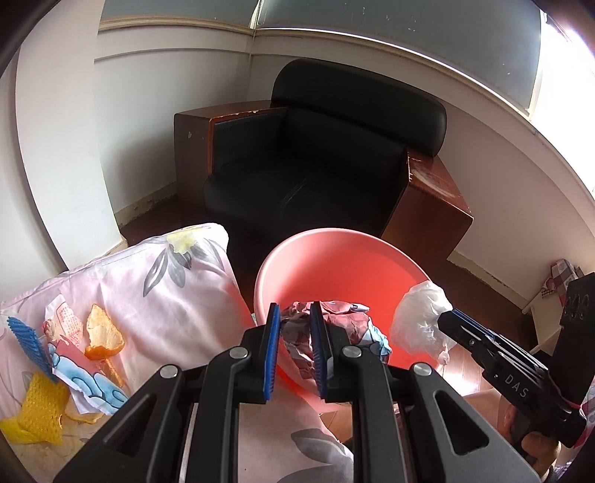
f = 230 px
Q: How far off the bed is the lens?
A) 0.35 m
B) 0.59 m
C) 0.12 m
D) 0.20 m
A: D
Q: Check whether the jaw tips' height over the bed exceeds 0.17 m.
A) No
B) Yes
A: A
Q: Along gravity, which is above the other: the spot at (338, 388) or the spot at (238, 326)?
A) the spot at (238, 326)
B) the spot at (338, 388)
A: B
